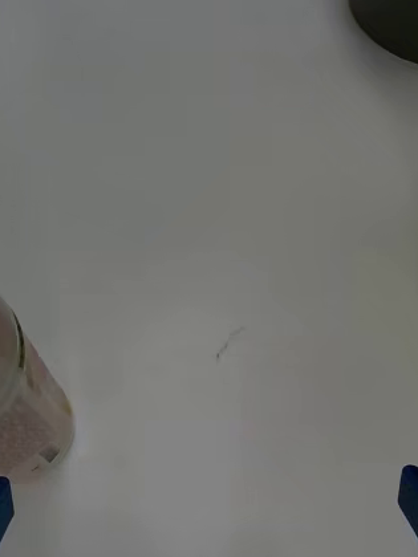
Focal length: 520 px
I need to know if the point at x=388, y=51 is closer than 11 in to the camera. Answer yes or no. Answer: No
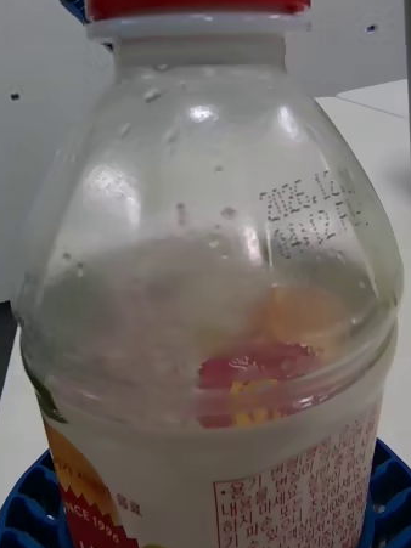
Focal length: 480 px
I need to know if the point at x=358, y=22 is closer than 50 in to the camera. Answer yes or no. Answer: No
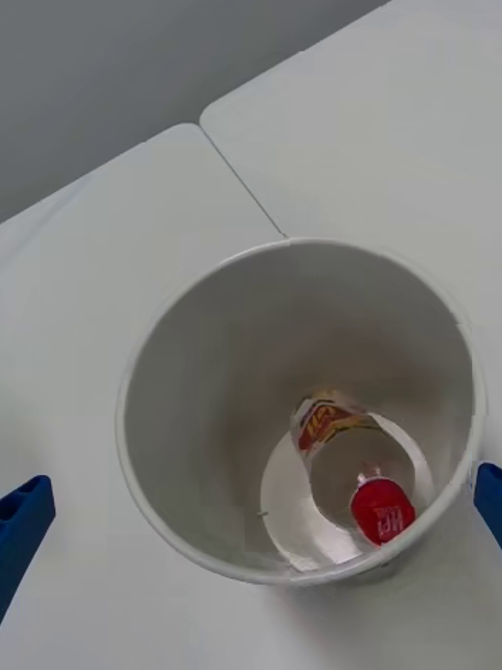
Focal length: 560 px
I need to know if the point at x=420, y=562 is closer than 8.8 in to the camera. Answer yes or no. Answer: No
